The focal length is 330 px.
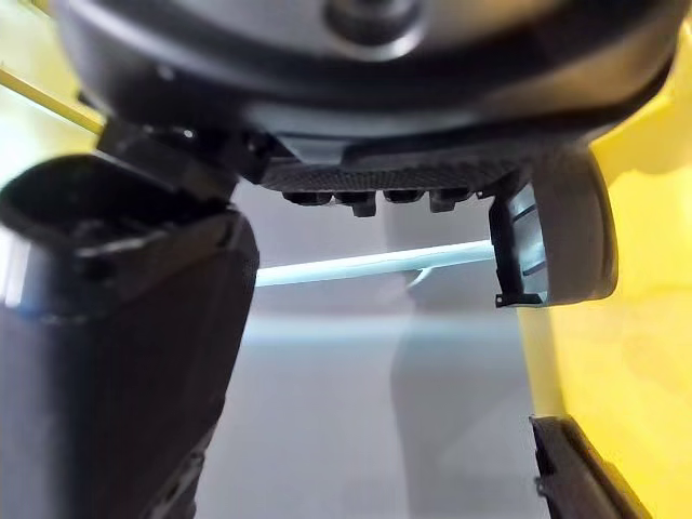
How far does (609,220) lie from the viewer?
17.7 centimetres

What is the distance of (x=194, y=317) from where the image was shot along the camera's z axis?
6.2cm

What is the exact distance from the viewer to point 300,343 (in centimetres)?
77.8

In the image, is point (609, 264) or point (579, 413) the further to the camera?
point (579, 413)

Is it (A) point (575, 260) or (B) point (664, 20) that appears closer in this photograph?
(B) point (664, 20)

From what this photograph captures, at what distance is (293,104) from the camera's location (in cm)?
4.9

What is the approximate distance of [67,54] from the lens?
0.047 meters

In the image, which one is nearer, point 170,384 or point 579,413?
point 170,384

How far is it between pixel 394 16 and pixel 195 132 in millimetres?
41

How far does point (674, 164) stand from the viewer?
13.2 centimetres

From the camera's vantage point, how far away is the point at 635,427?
0.188 metres

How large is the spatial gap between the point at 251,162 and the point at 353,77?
3.6 cm

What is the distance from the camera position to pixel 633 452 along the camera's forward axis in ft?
0.629

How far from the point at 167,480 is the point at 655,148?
0.210 m

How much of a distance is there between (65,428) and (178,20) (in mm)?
58

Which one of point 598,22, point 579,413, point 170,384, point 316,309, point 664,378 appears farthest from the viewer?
point 316,309

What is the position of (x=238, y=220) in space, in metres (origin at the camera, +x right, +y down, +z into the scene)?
(-0.025, -0.010, 0.071)

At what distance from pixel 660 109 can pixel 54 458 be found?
0.216 meters

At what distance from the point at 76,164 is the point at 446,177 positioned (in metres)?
0.076

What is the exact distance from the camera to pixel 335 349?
77.7cm

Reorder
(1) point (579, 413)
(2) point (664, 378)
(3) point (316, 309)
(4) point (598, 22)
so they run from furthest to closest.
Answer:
1. (3) point (316, 309)
2. (1) point (579, 413)
3. (2) point (664, 378)
4. (4) point (598, 22)

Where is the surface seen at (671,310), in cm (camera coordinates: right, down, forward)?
(14.2, 2.0, 14.5)

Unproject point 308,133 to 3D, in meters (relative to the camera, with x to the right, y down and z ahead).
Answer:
(-0.008, -0.023, 0.056)
